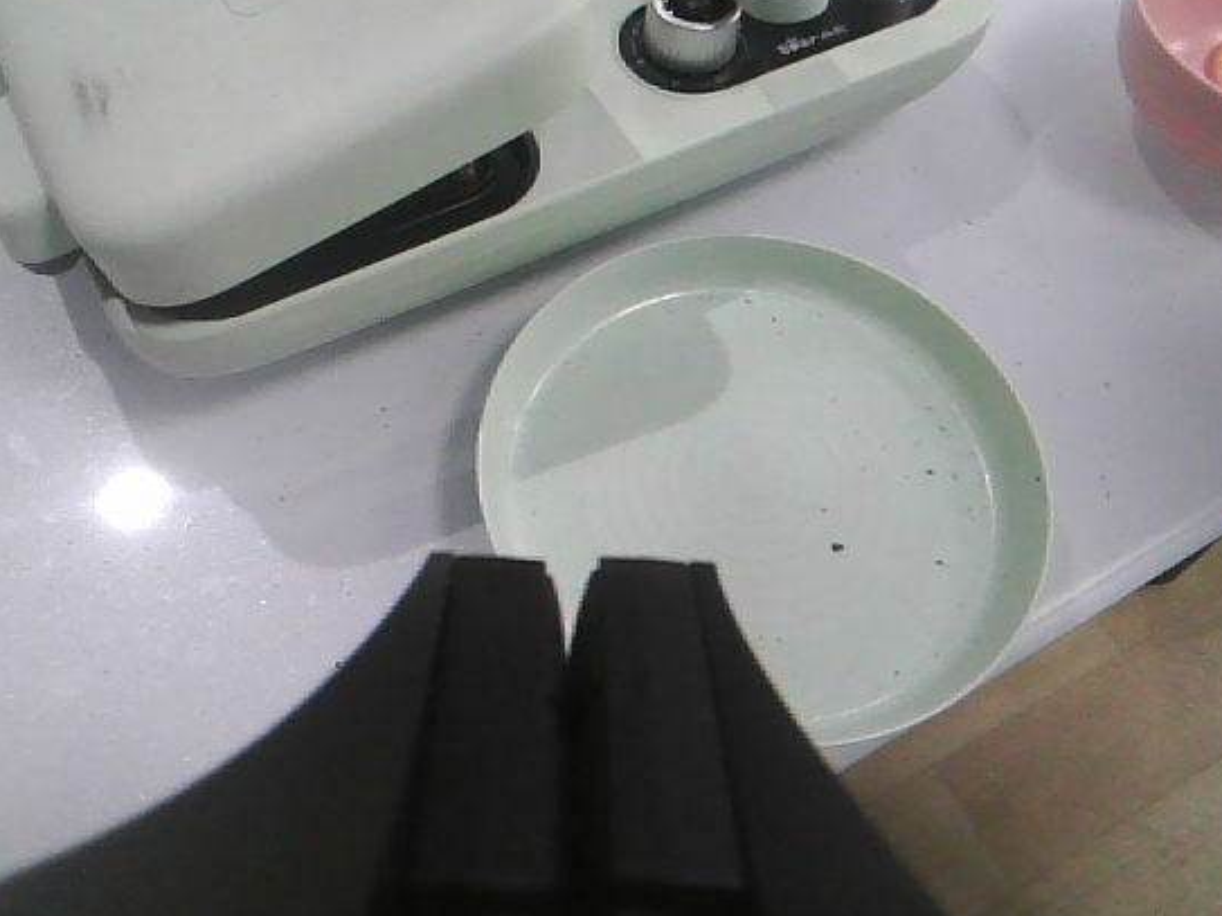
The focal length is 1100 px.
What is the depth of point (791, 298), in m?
0.411
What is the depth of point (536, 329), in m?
0.383
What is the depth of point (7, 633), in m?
0.341
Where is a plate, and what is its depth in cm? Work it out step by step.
Location: (759, 408)
Edge pixels: (519, 336), (1031, 599)
Apparent size = √((1031 - 519)² + (599 - 336)²) = 576 px
Actual size ≈ 18.4 cm
Depth = focal length × actual size / apparent size = 1100 × 18.4 / 576 = 35.1 cm
